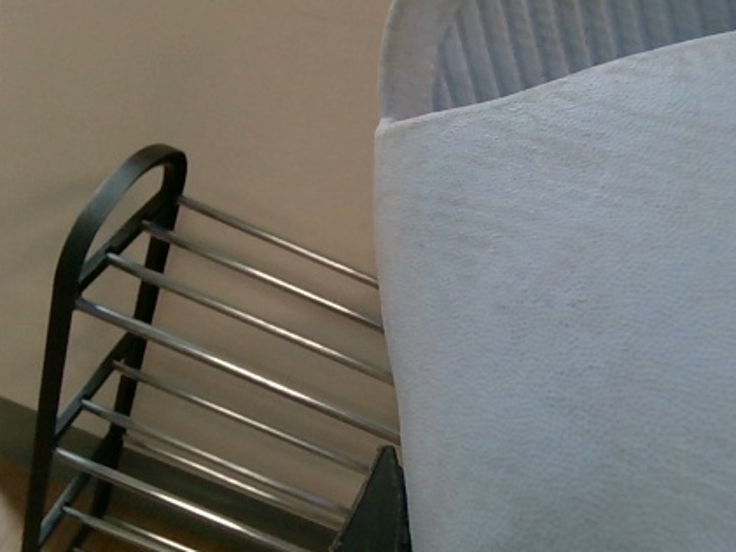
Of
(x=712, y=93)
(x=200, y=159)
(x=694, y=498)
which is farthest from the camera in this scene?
(x=200, y=159)

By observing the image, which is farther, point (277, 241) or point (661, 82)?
point (277, 241)

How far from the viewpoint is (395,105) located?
0.112m

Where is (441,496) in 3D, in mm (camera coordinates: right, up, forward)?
(8, -23, 70)

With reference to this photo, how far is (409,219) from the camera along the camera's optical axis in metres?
0.085

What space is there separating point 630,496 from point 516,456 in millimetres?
11

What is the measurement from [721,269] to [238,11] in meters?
0.425

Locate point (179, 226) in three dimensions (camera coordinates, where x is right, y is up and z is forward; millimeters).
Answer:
(-140, 37, 521)

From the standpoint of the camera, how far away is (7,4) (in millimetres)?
470

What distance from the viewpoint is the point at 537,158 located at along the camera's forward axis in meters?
0.083

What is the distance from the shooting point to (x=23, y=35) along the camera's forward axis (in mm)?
478

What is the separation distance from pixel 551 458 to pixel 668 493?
11 mm

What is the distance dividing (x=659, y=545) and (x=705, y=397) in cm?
1.4

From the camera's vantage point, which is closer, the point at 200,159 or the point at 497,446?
the point at 497,446

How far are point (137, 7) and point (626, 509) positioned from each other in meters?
0.470

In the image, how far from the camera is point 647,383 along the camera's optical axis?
0.215 feet

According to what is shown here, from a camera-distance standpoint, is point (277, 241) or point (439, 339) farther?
point (277, 241)

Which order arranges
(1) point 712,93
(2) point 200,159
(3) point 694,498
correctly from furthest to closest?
(2) point 200,159 > (1) point 712,93 > (3) point 694,498

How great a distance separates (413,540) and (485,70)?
7.8cm

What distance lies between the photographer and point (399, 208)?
0.287 feet

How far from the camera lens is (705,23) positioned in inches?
4.40

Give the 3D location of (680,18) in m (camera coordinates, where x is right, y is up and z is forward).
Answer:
(0.050, 0.041, 0.112)

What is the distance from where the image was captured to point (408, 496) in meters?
0.077
